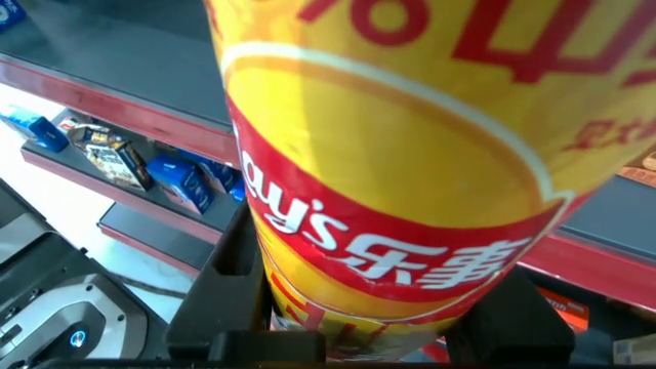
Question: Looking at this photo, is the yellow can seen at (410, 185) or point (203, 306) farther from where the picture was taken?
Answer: Point (203, 306)

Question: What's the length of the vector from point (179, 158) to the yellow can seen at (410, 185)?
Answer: 714 millimetres

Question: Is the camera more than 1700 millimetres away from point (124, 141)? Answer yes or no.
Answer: No

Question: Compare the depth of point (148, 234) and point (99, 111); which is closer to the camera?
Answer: Point (99, 111)

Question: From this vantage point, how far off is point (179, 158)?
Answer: 683 millimetres

